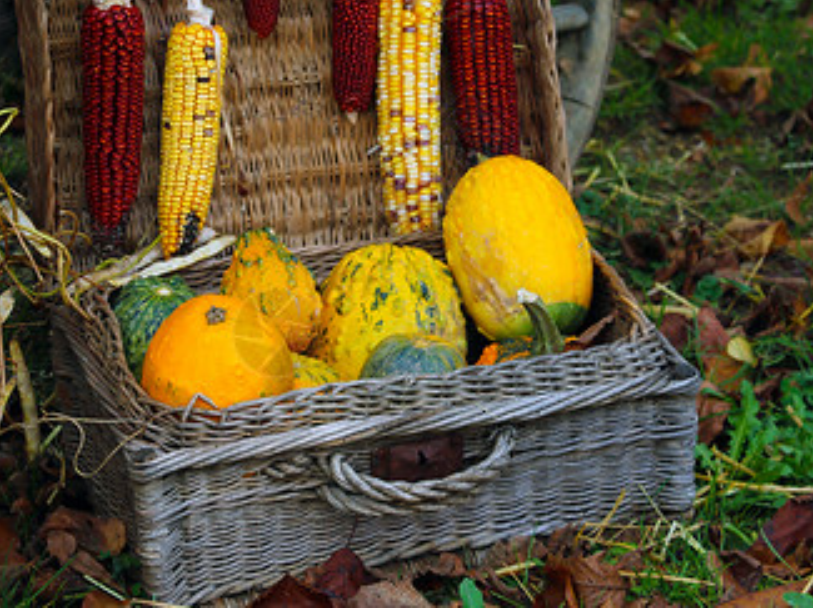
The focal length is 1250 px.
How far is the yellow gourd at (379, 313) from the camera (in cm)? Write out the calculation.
Edges: (313, 346), (467, 346)
Physical size ≈ 27.6 cm
Apparent size = 467 - 313 = 154 px
Depth = focal length · physical size / apparent size = 1250 · 27.6 / 154 = 224.0 cm
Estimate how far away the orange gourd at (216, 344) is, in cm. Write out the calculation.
Edges: (141, 366), (293, 366)
Physical size ≈ 23.9 cm
Apparent size = 293 - 141 = 152 px
Depth = focal length · physical size / apparent size = 1250 · 23.9 / 152 = 196.5 cm
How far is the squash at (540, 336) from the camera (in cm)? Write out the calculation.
Edges: (528, 291), (480, 366)
Physical size ≈ 15.1 cm
Apparent size = √((528 - 480)² + (366 - 291)²) = 89 px
Depth = focal length · physical size / apparent size = 1250 · 15.1 / 89 = 212.1 cm
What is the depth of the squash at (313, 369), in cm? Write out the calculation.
Edges: (293, 380), (340, 380)
Physical size ≈ 8.1 cm
Apparent size = 340 - 293 = 47 px
Depth = focal length · physical size / apparent size = 1250 · 8.1 / 47 = 215.4 cm
